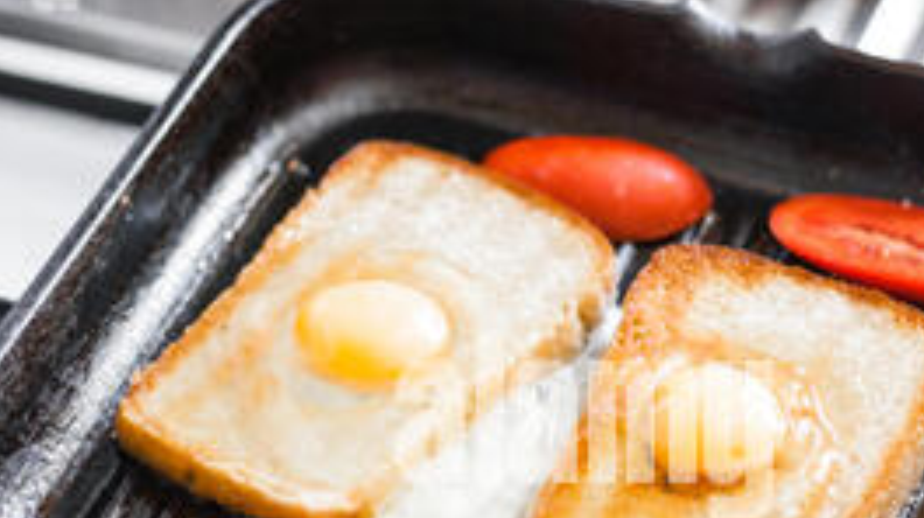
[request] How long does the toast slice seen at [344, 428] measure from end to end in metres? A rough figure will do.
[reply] 0.12
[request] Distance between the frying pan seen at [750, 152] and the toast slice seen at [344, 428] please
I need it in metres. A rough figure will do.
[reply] 0.14
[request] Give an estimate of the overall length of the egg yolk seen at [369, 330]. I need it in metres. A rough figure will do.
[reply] 0.04
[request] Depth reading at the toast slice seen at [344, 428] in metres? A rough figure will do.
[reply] 0.70
